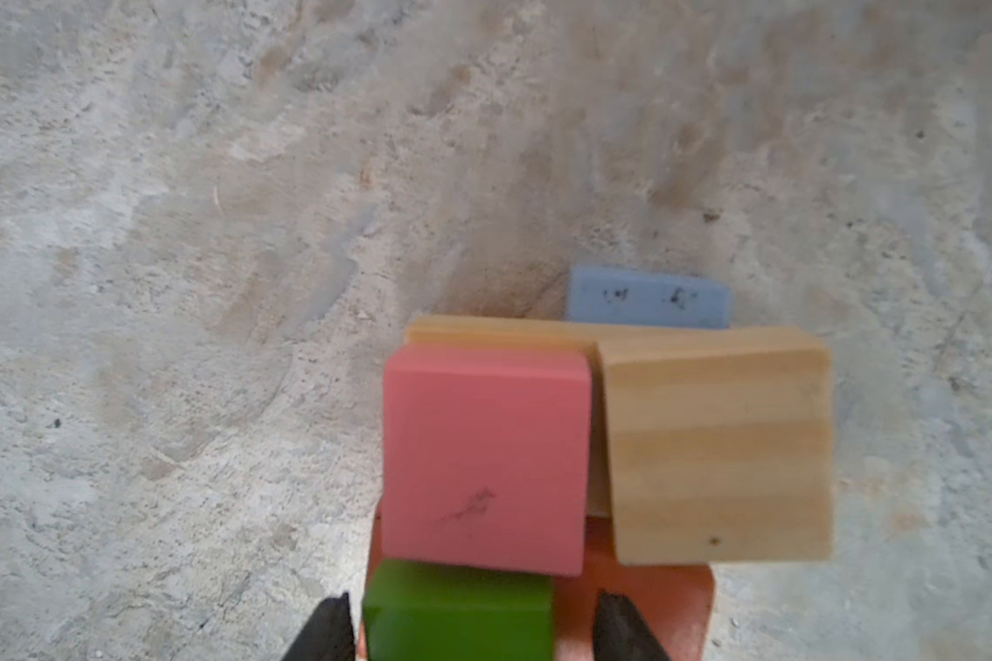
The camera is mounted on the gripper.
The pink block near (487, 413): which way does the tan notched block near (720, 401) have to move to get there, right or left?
Left.
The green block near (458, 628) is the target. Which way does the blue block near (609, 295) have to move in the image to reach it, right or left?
Left.
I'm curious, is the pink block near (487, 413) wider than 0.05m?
Nope.
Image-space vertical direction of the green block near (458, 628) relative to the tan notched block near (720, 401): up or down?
Down.
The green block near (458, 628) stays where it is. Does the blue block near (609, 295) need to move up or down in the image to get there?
Down.
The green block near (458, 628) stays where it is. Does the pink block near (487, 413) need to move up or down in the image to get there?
Down.
